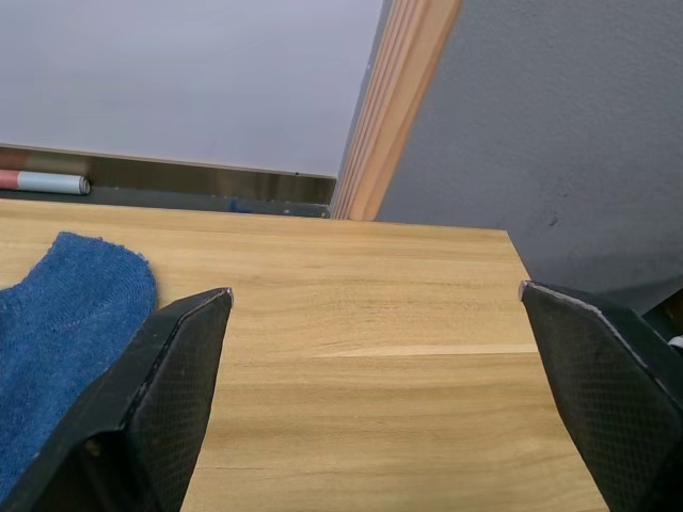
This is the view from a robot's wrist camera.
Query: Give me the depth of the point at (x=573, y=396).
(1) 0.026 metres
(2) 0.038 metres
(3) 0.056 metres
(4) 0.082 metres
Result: (4)
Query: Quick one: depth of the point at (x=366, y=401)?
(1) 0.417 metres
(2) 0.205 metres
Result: (2)
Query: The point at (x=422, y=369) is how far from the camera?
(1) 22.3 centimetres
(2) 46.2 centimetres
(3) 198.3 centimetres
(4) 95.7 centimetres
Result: (1)
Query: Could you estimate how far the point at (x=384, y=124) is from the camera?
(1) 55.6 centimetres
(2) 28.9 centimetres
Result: (2)
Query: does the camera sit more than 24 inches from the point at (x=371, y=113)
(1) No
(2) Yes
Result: (1)
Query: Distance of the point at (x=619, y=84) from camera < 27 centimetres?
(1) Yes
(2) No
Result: (2)
